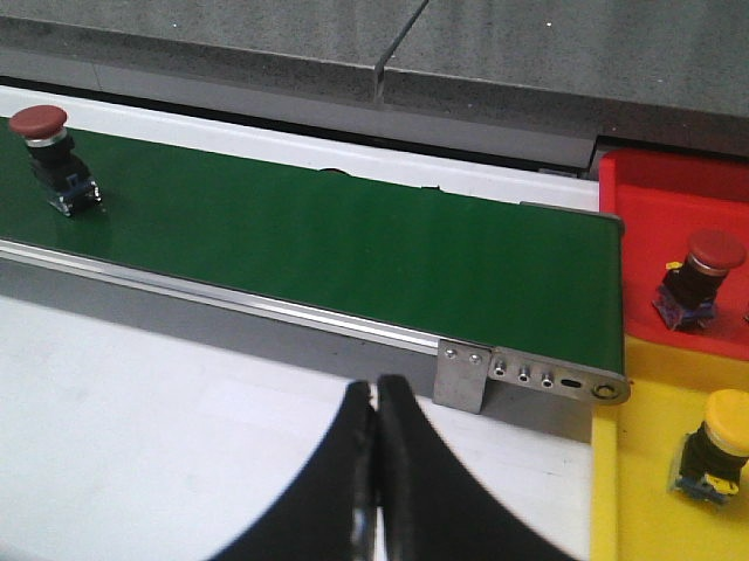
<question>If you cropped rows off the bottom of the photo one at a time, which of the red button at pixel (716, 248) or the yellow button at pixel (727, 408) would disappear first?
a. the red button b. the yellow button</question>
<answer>b</answer>
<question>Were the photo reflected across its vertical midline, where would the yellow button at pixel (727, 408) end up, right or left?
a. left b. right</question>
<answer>a</answer>
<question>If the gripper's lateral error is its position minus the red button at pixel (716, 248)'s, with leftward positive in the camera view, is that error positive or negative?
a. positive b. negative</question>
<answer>a</answer>
